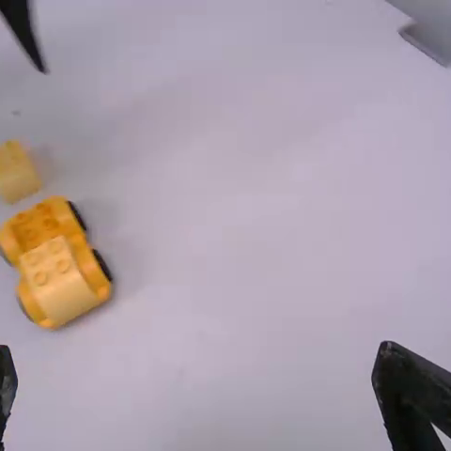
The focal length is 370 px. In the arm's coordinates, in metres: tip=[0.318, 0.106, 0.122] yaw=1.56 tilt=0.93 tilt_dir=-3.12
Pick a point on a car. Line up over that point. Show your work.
Car: at (53, 261)
Where the gripper would land: (208, 398)
Error right in the image ~ -0.099 m
Error up in the image ~ 0.080 m
Image right, in the arm's axes = (cos(yaw), sin(yaw)) = (cos(1.56), sin(1.56)) = (0.011, 1.000)
Image up, in the arm's axes = (-sin(yaw), cos(yaw)) = (-1.000, 0.011)
Move = error right * image right + error up * image up = -0.099 * (0.011, 1.000) + 0.080 * (-1.000, 0.011) = (-0.081, -0.098) m
Goal = tip + move = (0.318, 0.106) + (-0.081, -0.098) = (0.237, 0.008) m
Length of the move = sqrt((-0.081)**2 + (-0.098)**2) = 0.127 m
Lined up to begin with (within 0.02 m)? 0.127 >= 0.02, so no
